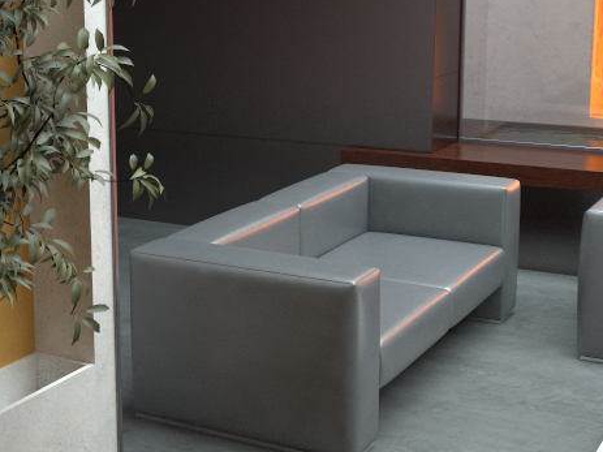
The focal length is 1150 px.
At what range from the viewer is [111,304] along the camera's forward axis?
3857 millimetres

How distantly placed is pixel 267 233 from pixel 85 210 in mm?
1170

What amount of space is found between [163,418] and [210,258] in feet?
2.21

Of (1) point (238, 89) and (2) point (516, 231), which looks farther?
(1) point (238, 89)

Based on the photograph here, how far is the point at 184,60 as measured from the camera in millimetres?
7123

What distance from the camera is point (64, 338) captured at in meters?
3.85

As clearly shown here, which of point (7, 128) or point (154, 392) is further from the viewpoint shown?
point (154, 392)

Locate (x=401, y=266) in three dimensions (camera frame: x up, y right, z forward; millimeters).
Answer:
(-172, 428, 5049)

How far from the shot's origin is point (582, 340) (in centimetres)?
506

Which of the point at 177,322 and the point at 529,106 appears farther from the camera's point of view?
the point at 529,106

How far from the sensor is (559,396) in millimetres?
4687

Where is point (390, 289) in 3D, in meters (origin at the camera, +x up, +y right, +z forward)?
(-0.25, 0.35, 4.71)

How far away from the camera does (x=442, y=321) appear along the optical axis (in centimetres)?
467

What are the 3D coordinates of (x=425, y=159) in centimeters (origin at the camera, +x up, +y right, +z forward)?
(37, 68, 647)

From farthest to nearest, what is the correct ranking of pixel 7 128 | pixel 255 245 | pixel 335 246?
pixel 335 246
pixel 255 245
pixel 7 128

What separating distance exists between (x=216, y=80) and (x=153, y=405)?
10.3ft

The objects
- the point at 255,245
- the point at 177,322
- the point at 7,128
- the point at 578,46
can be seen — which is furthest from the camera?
the point at 578,46

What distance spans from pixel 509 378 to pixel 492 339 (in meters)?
0.48

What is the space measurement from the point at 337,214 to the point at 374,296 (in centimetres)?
139

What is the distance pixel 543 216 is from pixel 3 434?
147 inches

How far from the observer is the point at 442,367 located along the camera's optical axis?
16.3 ft

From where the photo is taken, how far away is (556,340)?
533 centimetres

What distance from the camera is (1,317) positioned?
3.73 m
